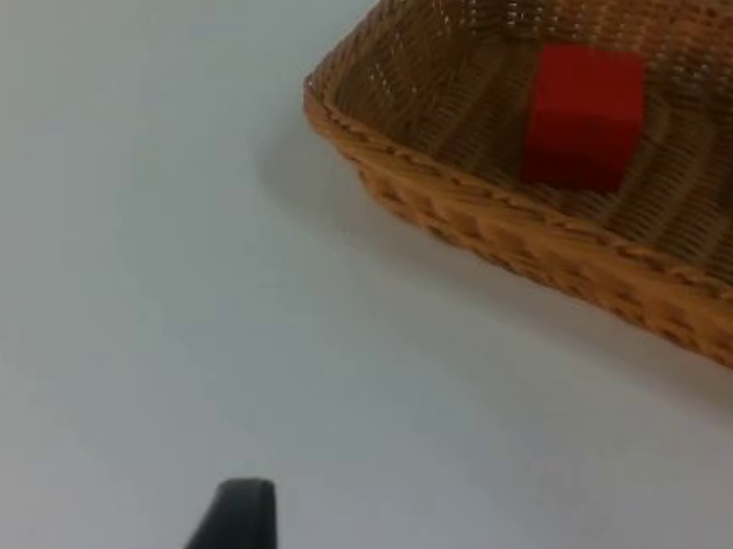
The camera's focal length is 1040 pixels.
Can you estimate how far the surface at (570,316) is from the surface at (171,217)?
The distance is about 8 inches.
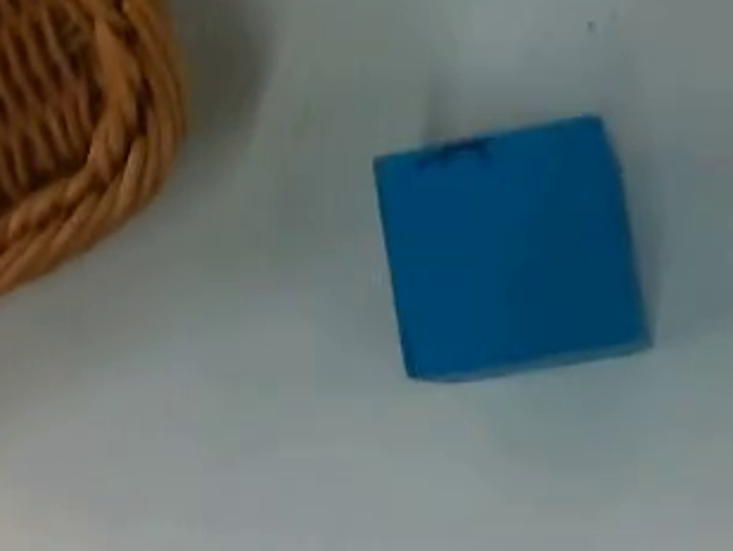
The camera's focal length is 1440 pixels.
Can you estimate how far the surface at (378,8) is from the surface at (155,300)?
The distance is about 4 inches.
